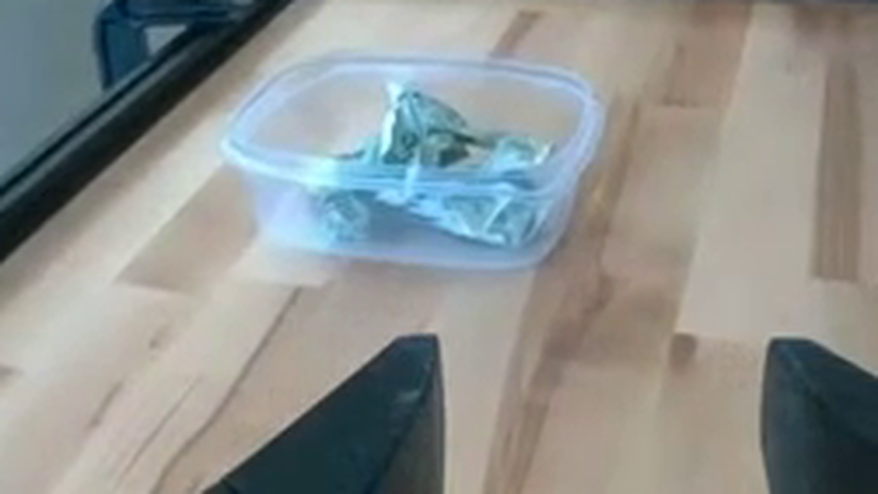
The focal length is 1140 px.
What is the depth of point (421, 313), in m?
0.417
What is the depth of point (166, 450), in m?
0.362
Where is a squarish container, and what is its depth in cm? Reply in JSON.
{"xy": [341, 208], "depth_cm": 43.9}
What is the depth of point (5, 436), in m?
0.372
